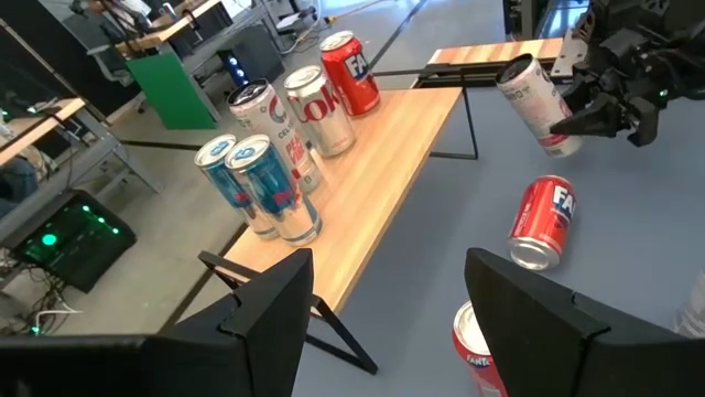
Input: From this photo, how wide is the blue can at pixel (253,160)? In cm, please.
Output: Roughly 3.9 centimetres.
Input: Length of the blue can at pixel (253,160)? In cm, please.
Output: 12.7 centimetres.
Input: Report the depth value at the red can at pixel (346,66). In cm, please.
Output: Close to 45.9 centimetres.
